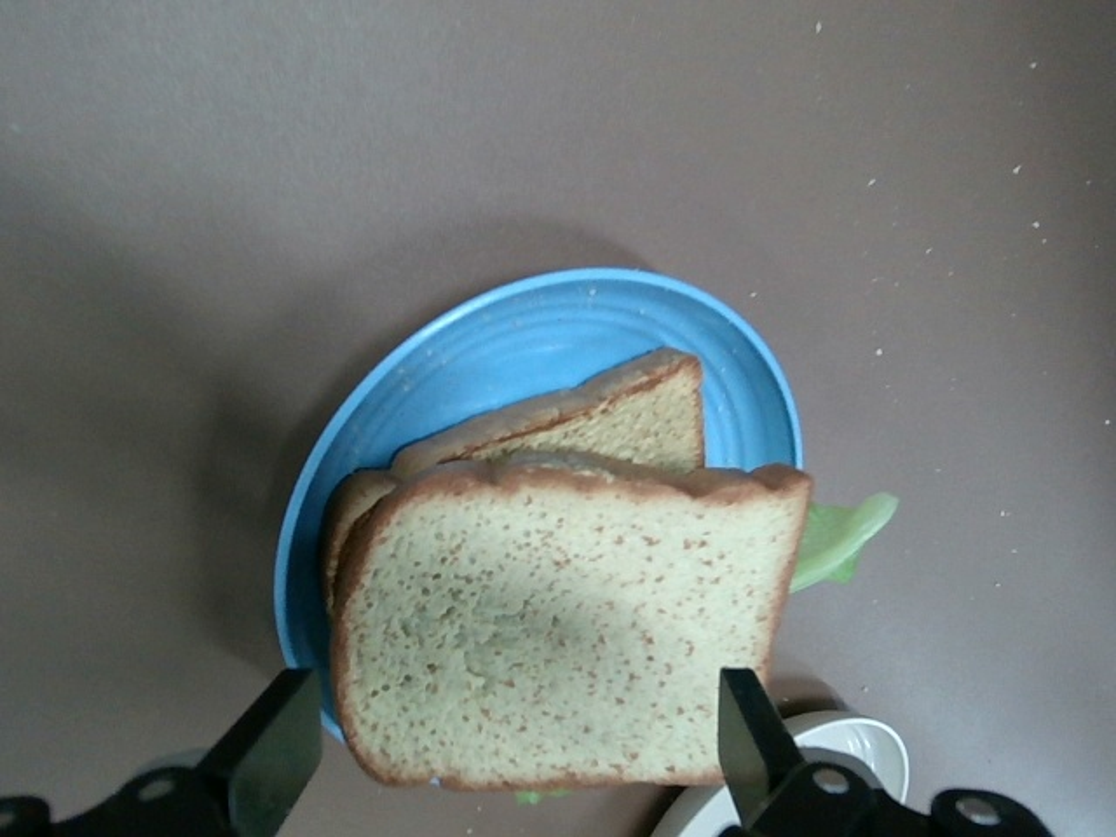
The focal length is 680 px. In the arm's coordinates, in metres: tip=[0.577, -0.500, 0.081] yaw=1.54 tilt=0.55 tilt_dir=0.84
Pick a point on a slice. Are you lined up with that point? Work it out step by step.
Slice: pixel (544, 609)
Where the gripper would land: (471, 589)
Offset right in the picture ≈ 0.020 m
Offset up in the picture ≈ -0.010 m
Picture right, in the arm's axes = (cos(yaw), sin(yaw)) = (cos(1.54), sin(1.54)) = (0.031, 1.000)
Picture up, in the arm's axes = (-sin(yaw), cos(yaw)) = (-1.000, 0.031)
Move = offset right * picture right + offset up * picture up = 0.020 * (0.031, 1.000) + (-0.010) * (-1.000, 0.031) = (0.011, 0.020) m
Goal = tip + move = (0.577, -0.500) + (0.011, 0.020) = (0.588, -0.480) m
Length of the move = sqrt(0.011^2 + 0.020^2) = 0.023 m
Lined up (within 0.02 m)? 0.023 >= 0.02, so no
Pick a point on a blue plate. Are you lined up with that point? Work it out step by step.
Blue plate: pixel (536, 335)
Where the gripper would land: (471, 589)
Offset right in the picture ≈ 0.040 m
Offset up in the picture ≈ 0.059 m
Picture right, in the arm's axes = (cos(yaw), sin(yaw)) = (cos(1.54), sin(1.54)) = (0.031, 1.000)
Picture up, in the arm's axes = (-sin(yaw), cos(yaw)) = (-1.000, 0.031)
Move = offset right * picture right + offset up * picture up = 0.040 * (0.031, 1.000) + 0.059 * (-1.000, 0.031) = (-0.058, 0.042) m
Goal = tip + move = (0.577, -0.500) + (-0.058, 0.042) = (0.519, -0.458) m
Length of the move = sqrt((-0.058)^2 + 0.042^2) = 0.072 m
Lined up (within 0.02 m)? 0.072 >= 0.02, so no
